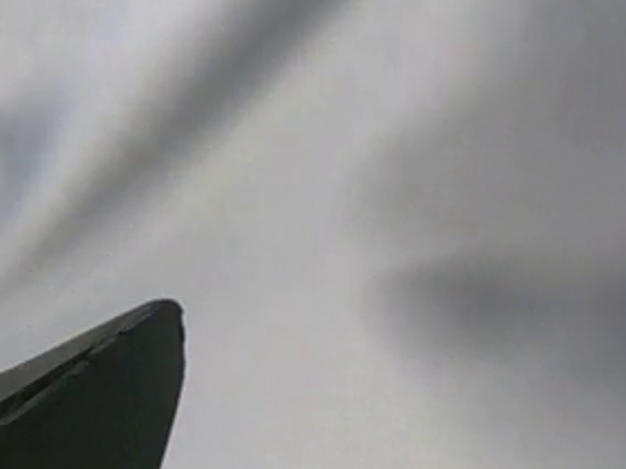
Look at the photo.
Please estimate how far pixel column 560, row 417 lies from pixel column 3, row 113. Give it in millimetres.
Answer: Approximately 248 millimetres.
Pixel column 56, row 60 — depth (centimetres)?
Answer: Roughly 35 centimetres from the viewpoint.
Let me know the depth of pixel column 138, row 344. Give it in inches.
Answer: I'd say 5 inches.
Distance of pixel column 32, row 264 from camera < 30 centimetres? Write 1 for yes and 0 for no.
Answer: 0
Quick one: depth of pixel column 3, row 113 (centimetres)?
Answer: It's 37 centimetres away.
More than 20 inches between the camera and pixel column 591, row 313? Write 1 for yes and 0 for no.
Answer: 0
